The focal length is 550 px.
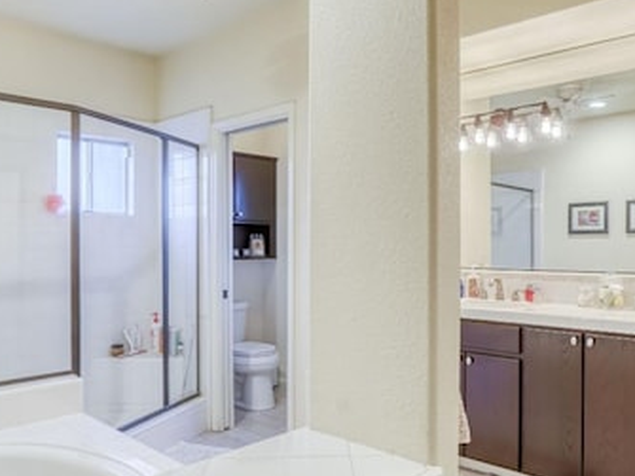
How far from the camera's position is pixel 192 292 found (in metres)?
3.99

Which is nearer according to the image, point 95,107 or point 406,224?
point 406,224

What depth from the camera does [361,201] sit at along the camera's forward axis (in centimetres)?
107

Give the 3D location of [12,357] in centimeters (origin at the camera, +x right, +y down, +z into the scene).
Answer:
(-165, 65, 304)

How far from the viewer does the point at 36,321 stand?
3.17 metres

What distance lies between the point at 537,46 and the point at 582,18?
1.31 ft

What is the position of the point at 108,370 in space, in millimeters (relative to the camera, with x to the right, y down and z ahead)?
(-1400, 895, 3771)

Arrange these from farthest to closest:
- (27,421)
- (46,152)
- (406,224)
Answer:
(46,152) → (27,421) → (406,224)

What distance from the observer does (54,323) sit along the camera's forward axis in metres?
3.12

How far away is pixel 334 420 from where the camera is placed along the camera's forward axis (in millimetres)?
1101

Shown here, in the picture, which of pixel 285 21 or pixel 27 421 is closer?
pixel 27 421

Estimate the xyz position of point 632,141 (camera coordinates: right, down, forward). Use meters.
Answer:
(1.73, -0.53, 2.99)

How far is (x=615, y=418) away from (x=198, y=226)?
9.29ft

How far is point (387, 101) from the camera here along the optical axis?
3.39 feet

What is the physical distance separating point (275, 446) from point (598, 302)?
2.47m

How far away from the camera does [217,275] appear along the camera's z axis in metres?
3.82

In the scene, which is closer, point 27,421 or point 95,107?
point 27,421

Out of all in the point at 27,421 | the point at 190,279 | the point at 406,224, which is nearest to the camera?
the point at 406,224

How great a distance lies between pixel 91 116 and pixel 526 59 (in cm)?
261

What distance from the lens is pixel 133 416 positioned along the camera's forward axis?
3567 millimetres

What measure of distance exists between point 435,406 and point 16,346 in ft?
9.35

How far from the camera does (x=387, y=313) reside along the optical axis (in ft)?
3.34

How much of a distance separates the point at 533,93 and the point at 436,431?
282cm
